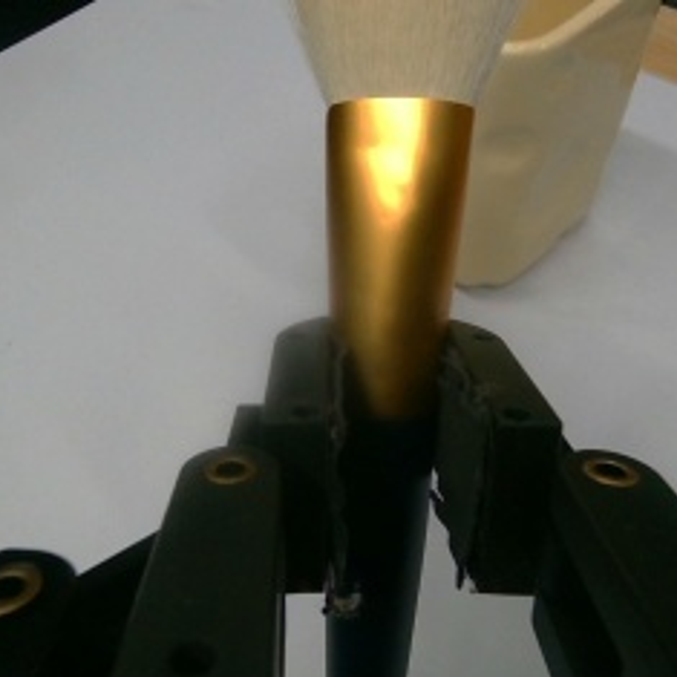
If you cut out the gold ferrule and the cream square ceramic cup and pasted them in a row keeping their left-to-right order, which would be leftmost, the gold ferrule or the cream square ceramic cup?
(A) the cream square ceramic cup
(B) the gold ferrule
B
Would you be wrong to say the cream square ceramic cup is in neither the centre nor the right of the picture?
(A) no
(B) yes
B
